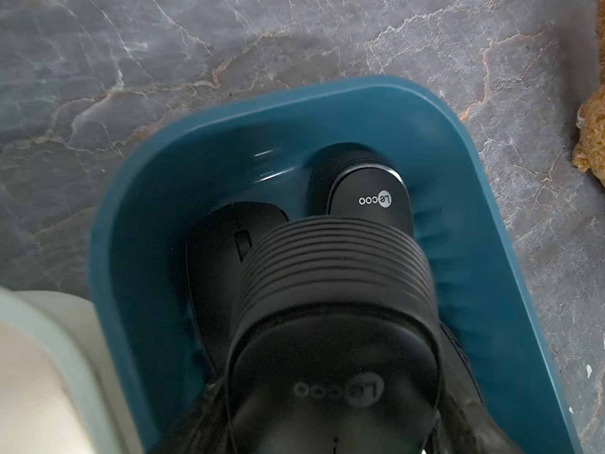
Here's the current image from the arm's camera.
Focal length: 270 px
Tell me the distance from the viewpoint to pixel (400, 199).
~5.9 inches
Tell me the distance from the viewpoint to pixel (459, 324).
~6.5 inches
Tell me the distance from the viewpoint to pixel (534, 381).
~5.1 inches
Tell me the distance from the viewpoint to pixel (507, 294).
~5.1 inches
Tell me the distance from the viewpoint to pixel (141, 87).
~6.3 inches
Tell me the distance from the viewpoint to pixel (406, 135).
~5.7 inches
